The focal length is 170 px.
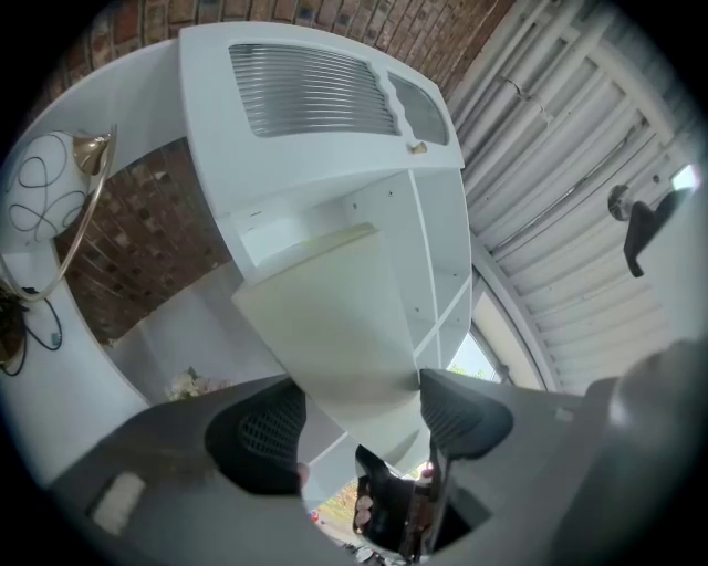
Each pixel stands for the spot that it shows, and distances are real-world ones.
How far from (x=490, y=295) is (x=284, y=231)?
156.0 cm

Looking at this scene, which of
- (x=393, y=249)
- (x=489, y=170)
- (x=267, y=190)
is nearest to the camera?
(x=267, y=190)

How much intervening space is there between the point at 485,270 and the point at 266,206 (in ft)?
5.101

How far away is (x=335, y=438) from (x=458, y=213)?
0.706m

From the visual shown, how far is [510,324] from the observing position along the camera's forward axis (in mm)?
1160

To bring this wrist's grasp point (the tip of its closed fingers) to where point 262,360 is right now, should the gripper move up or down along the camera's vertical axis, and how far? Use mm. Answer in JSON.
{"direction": "down", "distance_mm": 260}

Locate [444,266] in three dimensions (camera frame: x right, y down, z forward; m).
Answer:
(0.350, -0.081, 0.637)

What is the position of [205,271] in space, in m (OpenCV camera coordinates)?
(-0.719, -0.072, 0.621)

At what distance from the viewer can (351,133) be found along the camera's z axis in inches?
6.56

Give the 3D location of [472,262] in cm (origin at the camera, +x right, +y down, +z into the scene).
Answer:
(97.3, -20.6, 125.2)

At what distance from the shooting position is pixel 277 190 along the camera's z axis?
0.135 meters

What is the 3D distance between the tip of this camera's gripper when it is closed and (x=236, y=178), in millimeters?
186

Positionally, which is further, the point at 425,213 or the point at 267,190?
the point at 425,213

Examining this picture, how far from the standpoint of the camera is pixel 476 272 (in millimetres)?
1279

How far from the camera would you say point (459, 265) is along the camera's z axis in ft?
1.922

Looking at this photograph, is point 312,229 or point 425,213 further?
point 425,213

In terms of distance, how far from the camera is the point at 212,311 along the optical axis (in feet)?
1.985

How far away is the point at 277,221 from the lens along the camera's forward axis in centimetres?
36.1

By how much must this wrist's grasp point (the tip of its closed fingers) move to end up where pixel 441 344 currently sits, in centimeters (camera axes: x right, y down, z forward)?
(35.6, 19.8, 55.3)

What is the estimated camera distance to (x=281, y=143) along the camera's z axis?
124 millimetres

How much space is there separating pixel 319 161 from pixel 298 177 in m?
0.032

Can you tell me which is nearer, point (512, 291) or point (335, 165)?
point (335, 165)

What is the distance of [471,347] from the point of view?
137.7 cm

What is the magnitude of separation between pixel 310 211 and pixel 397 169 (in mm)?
252

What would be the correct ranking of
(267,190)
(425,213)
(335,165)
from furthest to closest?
(425,213) > (335,165) > (267,190)

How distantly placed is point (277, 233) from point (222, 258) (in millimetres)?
527

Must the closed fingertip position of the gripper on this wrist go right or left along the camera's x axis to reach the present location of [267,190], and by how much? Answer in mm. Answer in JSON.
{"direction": "left", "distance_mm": 91}
